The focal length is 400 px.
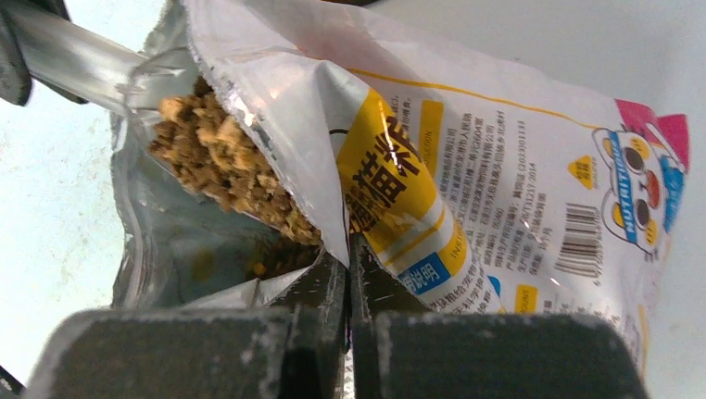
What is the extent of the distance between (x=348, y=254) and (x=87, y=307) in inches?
13.83

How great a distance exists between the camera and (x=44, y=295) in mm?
363

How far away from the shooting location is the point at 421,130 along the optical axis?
167 millimetres

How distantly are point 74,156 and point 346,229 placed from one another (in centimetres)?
35.8

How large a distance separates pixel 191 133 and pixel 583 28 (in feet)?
1.046

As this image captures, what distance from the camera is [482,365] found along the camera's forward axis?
3.2 centimetres

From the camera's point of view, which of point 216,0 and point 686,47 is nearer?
point 216,0

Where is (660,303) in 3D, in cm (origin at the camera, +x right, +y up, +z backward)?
(23.8, -8.1, -31.0)

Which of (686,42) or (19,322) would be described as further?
(19,322)

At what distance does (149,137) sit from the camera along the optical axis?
16.9 centimetres

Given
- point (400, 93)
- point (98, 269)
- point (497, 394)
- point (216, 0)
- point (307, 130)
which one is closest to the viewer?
point (497, 394)

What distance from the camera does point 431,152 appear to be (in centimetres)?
17.0

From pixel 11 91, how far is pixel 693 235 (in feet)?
1.414

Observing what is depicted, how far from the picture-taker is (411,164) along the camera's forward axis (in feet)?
0.406

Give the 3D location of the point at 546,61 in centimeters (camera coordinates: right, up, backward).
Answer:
(15.7, 11.2, -32.1)

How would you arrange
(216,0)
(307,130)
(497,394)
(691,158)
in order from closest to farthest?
1. (497,394)
2. (307,130)
3. (216,0)
4. (691,158)

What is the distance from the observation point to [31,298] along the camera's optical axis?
36.4 centimetres

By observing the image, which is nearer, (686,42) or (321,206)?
(321,206)

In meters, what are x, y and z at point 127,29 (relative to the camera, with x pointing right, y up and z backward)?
(-0.208, 0.157, -0.359)

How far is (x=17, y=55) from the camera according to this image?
5.80 inches

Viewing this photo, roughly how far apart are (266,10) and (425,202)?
0.283ft

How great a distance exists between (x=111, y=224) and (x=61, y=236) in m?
0.052

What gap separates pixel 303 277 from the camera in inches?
3.90
